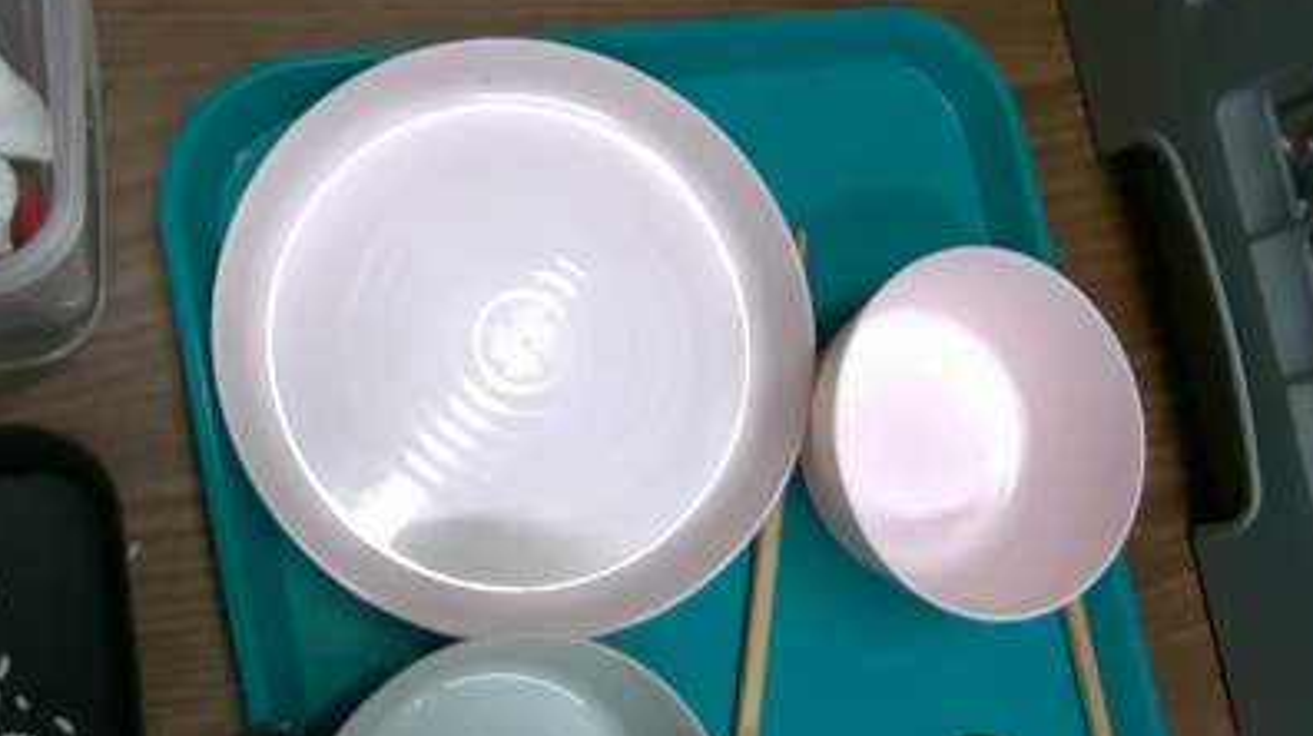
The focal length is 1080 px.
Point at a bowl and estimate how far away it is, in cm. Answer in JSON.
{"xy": [973, 462], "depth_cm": 38.6}
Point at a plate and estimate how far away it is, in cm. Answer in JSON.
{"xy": [515, 323], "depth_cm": 34.6}
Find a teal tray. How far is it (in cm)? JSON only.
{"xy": [863, 101], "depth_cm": 39.9}
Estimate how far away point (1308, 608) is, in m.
0.387
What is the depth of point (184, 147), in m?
0.309
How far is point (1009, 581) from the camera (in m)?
0.360
